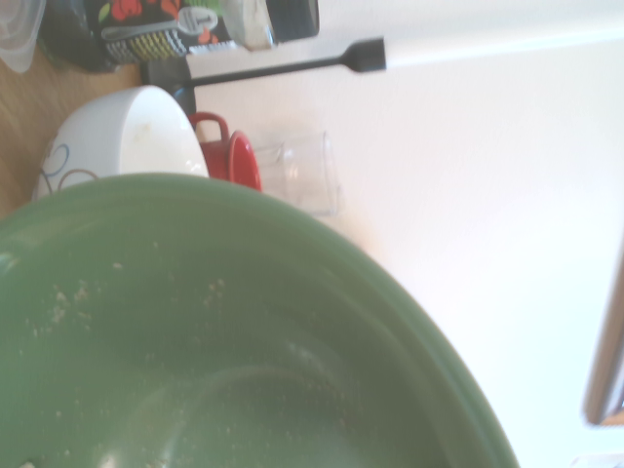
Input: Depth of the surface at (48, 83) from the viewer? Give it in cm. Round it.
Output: 35
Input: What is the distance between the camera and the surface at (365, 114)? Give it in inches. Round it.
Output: 27
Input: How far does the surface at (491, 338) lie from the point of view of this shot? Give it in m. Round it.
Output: 0.76
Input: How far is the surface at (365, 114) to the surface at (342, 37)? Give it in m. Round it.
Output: 0.09
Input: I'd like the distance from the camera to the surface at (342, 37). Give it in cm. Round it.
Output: 64
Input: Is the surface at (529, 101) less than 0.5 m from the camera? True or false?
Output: False.
